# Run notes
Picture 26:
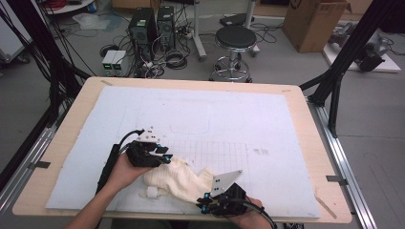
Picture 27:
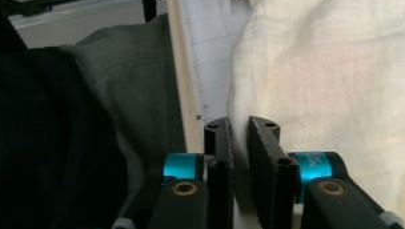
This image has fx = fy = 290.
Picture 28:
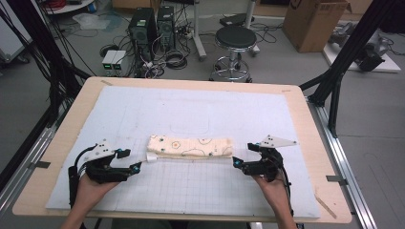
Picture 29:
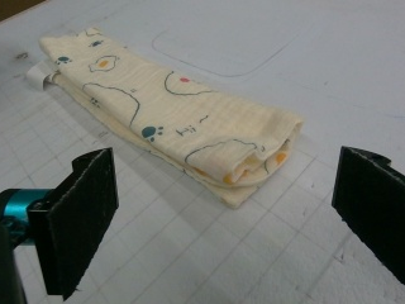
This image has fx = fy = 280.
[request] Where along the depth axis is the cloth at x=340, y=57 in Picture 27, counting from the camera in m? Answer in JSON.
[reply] {"value_m": 0.132}
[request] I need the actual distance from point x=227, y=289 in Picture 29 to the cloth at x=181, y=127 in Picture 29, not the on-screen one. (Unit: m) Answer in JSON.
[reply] {"value_m": 0.102}
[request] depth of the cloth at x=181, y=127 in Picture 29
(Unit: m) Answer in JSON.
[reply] {"value_m": 0.187}
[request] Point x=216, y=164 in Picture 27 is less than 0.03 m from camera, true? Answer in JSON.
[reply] {"value": false}
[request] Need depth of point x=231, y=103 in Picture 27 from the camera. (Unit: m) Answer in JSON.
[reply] {"value_m": 0.125}
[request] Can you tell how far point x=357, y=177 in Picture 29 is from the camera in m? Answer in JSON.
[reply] {"value_m": 0.088}
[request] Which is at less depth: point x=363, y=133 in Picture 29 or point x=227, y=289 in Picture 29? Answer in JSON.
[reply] {"value": "point x=227, y=289 in Picture 29"}
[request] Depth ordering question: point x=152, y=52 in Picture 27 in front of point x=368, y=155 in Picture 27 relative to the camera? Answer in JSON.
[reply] {"value": false}
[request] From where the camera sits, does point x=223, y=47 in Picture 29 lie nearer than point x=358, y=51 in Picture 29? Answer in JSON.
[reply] {"value": false}
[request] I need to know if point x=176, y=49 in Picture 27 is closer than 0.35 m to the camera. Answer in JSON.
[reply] {"value": true}
